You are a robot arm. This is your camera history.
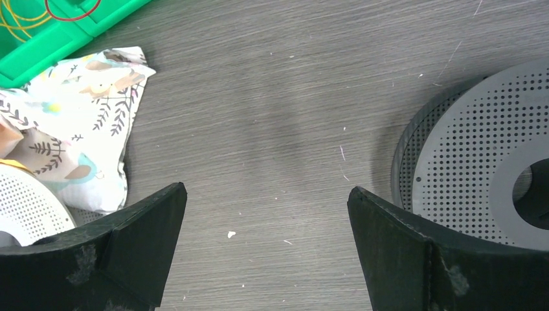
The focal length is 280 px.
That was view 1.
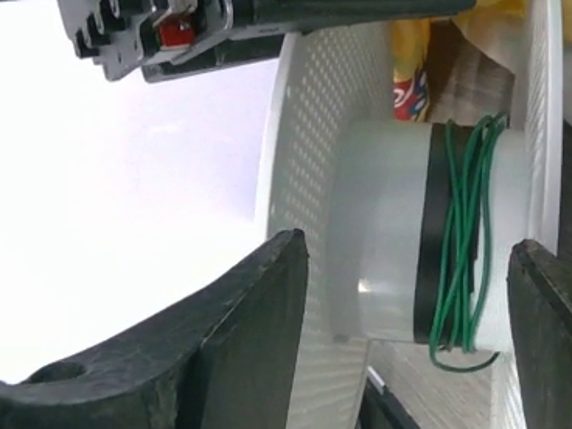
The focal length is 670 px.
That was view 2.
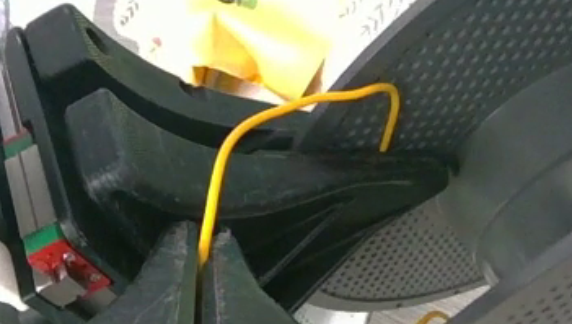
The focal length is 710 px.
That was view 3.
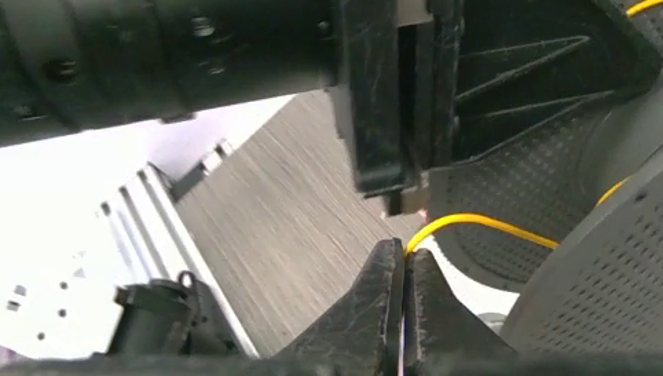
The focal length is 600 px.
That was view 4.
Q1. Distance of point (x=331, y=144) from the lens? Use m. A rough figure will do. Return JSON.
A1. {"result_m": 0.64}

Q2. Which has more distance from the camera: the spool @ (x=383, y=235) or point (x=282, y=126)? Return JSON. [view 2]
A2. {"result": "spool @ (x=383, y=235)"}

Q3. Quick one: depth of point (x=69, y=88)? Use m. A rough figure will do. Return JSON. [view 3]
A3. {"result_m": 0.15}

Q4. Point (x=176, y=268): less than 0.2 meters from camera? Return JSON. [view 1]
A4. {"result": false}

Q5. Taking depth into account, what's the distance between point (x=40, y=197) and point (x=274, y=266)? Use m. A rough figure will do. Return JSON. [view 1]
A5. {"result_m": 0.25}

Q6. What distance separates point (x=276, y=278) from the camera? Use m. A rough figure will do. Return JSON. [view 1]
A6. {"result_m": 0.32}

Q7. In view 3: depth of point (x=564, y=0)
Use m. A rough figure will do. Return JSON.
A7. {"result_m": 0.18}

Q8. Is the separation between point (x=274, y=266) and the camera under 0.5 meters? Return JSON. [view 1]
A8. {"result": true}

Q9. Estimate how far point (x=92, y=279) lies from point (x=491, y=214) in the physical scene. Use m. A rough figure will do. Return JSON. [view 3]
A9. {"result_m": 0.12}

